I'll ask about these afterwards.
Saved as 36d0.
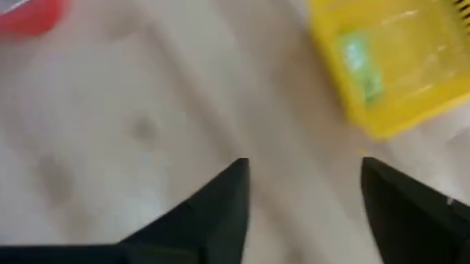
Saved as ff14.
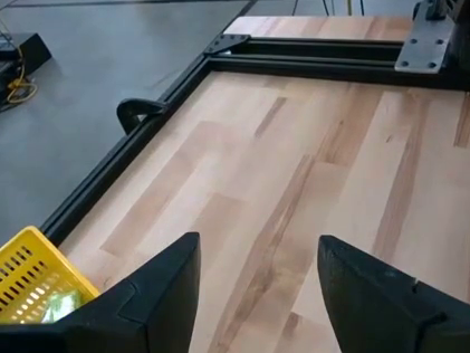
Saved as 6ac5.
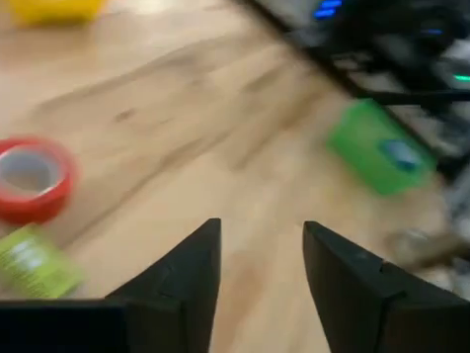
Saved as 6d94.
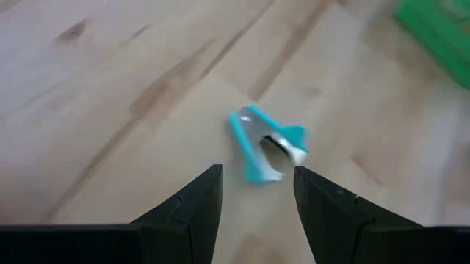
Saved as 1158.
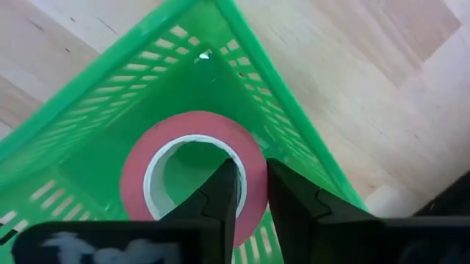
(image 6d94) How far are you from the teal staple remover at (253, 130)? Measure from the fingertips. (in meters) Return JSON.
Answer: {"result_m": 0.083}
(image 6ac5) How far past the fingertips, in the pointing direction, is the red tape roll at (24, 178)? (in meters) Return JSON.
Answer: {"result_m": 0.133}
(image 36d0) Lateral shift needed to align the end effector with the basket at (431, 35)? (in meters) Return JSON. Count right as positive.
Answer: {"right_m": 0.112}
